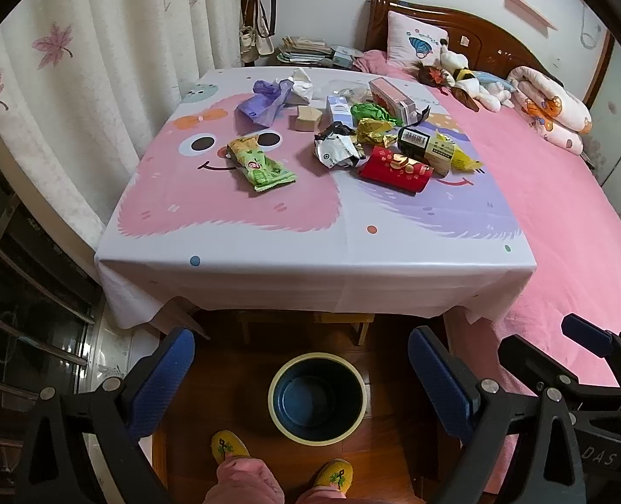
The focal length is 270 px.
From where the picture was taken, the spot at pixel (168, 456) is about 60 cm away.
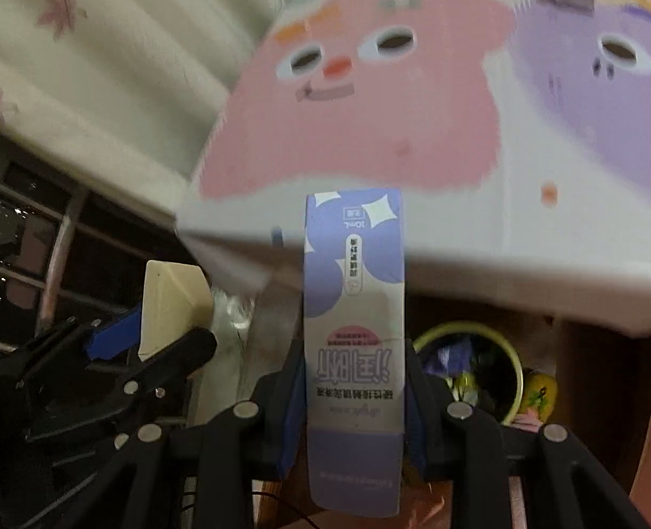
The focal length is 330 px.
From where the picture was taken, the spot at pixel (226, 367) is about 69 cm away.
